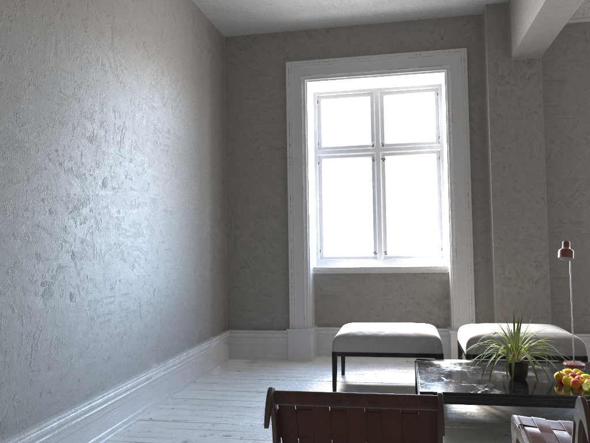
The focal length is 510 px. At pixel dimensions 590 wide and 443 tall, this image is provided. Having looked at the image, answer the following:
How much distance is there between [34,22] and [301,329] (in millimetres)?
3413

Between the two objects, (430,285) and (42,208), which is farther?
(430,285)

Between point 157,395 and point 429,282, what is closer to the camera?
point 157,395

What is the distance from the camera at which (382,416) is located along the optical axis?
151cm

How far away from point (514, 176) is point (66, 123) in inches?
142

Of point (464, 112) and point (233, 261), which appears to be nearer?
point (464, 112)

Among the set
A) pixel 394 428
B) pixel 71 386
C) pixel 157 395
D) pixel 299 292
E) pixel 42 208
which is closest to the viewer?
pixel 394 428

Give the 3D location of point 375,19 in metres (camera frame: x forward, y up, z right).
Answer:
(4.94, 1.96, 0.57)

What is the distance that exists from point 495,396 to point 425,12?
355 centimetres

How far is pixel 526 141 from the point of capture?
15.0 ft

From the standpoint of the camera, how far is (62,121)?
273cm

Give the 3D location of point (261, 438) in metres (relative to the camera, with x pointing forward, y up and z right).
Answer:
(3.01, -1.27, -0.32)

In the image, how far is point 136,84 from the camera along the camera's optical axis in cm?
351

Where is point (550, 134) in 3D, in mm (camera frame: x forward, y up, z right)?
(4724, 808, 2162)

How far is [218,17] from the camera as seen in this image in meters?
4.85

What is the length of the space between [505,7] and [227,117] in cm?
285

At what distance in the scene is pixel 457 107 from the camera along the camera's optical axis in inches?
191

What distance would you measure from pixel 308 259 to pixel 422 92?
2.11m

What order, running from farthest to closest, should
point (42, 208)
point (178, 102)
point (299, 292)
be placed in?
point (299, 292), point (178, 102), point (42, 208)

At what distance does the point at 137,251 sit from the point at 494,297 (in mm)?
3059

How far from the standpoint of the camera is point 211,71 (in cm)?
491

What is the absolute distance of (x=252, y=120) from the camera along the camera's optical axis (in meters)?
5.21

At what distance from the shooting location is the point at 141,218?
3527 millimetres
